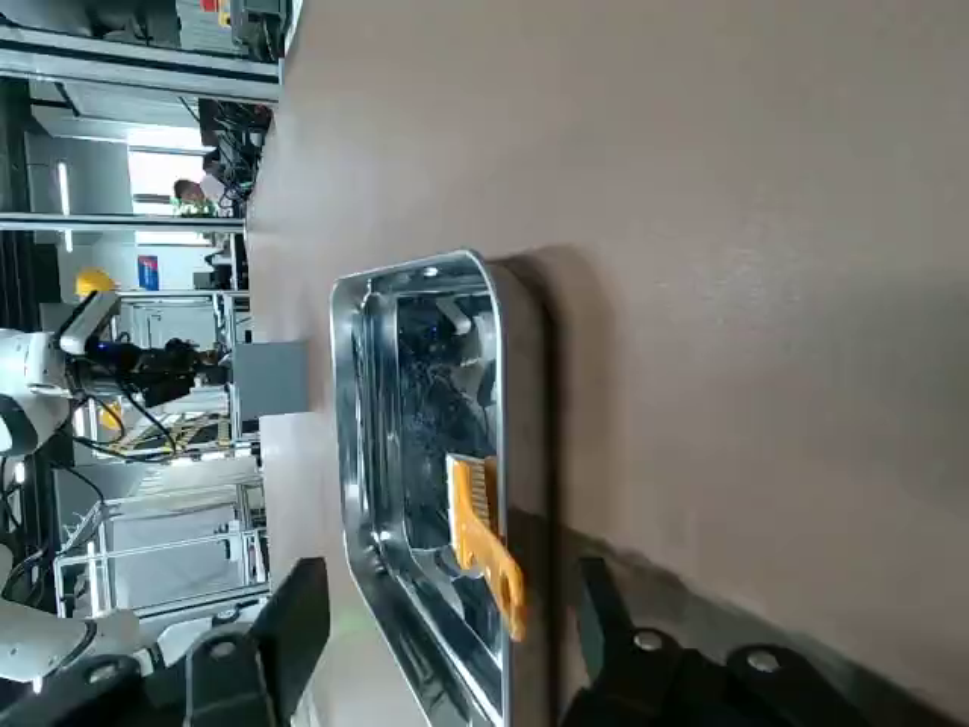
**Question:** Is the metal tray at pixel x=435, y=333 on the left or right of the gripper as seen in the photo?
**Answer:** left

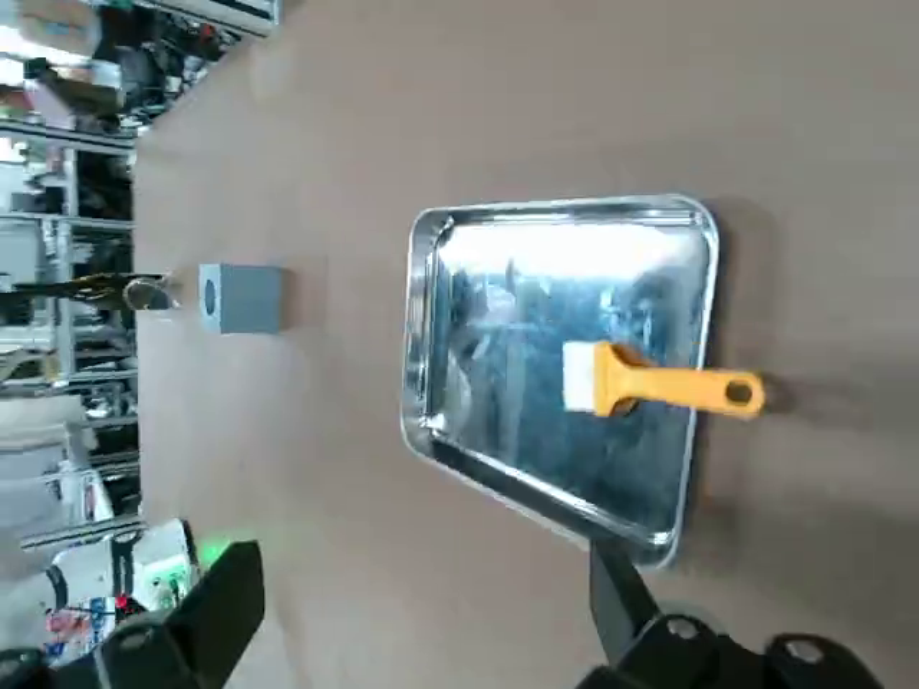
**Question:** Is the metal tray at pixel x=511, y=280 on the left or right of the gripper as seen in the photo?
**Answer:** right

